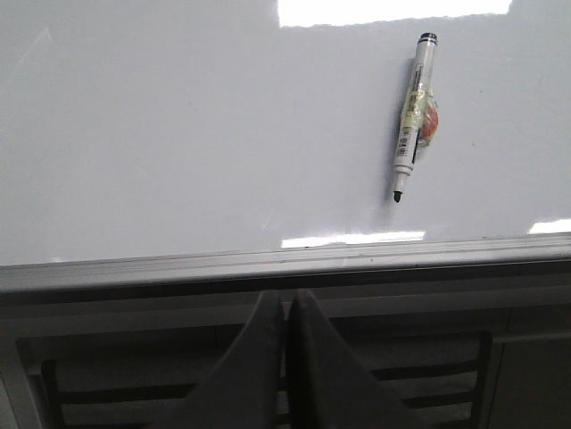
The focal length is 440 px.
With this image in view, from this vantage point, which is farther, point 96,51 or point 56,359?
point 56,359

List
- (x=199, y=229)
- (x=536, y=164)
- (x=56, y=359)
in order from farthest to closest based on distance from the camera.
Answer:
(x=56, y=359) → (x=536, y=164) → (x=199, y=229)

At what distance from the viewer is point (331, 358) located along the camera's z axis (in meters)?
0.080

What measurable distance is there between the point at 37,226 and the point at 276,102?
19.9 centimetres

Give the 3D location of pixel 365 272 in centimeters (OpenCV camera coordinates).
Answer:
(6.0, 5.6, 33.0)

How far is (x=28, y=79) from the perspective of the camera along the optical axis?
339mm

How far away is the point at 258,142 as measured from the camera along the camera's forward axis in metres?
0.341

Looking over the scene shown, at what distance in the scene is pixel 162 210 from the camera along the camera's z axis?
12.89 inches

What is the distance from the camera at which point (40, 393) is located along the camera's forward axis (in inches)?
15.21

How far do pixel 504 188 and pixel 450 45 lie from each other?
12.5cm

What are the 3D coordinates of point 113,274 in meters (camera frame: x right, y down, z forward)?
(-0.122, 0.055, 0.314)

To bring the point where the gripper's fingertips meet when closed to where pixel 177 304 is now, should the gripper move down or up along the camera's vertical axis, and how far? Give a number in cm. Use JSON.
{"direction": "down", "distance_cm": 5.0}

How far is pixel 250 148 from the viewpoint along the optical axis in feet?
1.116

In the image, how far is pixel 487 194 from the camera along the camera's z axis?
34.5 centimetres

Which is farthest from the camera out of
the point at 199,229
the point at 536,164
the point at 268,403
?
the point at 536,164

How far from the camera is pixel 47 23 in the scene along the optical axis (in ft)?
1.141

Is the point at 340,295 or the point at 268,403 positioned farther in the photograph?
the point at 340,295

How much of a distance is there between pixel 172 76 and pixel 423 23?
0.210 m

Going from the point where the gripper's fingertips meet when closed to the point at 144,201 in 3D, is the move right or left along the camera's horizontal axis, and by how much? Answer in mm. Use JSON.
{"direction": "left", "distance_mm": 105}

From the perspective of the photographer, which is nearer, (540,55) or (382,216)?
(382,216)

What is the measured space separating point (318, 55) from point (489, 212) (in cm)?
18.2

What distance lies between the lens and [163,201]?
1.078ft

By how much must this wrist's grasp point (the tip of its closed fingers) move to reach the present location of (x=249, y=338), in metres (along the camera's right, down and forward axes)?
(-0.007, -0.005, -0.030)

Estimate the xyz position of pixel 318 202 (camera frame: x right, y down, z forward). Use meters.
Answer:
(0.025, 0.004, 0.336)

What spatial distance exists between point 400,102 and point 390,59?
0.037m

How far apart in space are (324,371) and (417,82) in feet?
0.996

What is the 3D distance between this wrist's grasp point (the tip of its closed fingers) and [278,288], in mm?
220
